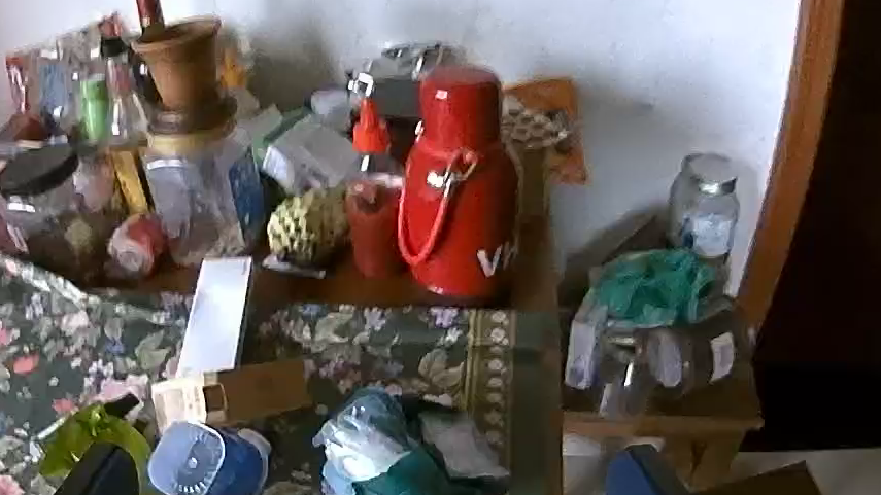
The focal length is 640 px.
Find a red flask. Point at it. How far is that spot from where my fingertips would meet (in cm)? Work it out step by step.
Where the fingertips would meet: pixel (370, 460), depth ≈ 12.9 cm
Red flask: pixel (456, 219), depth ≈ 48.8 cm
Forward = object depth − fingertip depth = 48.8 − 12.9 = 35.9 cm
Right of the fingertips ≈ 7.0 cm
Down from the fingertips ≈ -8.7 cm
Straight-line distance = √(forward² + right² + down²) = √(35.9² + 7.0² + (-8.7)²) = 37.6 cm
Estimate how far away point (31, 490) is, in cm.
43.4
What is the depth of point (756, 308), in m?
0.889
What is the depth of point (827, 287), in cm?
124.4
